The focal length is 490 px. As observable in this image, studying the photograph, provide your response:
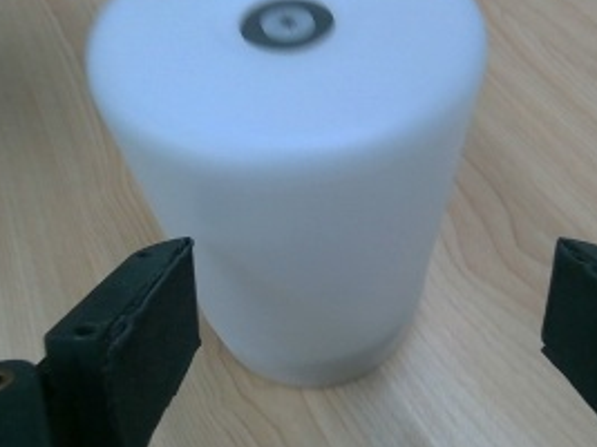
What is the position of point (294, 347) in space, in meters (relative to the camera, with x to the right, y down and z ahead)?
(-0.001, 0.038, 0.147)

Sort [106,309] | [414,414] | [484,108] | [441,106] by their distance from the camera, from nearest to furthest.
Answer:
[106,309], [441,106], [414,414], [484,108]

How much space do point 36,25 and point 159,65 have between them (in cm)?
27.8

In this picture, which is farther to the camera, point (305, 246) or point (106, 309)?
point (305, 246)

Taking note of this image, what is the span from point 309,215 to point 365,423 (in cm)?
10.2

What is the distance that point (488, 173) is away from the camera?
22.5 centimetres

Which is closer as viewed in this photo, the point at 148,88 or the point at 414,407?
the point at 148,88

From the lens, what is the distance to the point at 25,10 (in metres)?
0.333

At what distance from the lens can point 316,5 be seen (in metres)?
0.108

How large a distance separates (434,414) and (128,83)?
0.466 feet

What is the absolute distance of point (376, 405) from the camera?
170 mm

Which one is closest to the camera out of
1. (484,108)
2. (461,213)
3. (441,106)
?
(441,106)

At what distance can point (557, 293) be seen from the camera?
0.288ft

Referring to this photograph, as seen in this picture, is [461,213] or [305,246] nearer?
[305,246]

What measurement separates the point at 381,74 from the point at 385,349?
10.6 cm

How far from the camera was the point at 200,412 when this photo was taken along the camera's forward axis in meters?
0.173

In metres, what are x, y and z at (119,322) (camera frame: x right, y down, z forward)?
(-0.025, 0.014, 0.069)

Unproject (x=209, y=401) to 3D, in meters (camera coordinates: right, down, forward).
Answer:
(-0.032, 0.064, 0.176)

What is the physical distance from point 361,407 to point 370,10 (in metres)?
0.129

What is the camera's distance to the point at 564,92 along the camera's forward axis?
0.253 metres

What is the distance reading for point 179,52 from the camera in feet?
0.336

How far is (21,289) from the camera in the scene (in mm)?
210
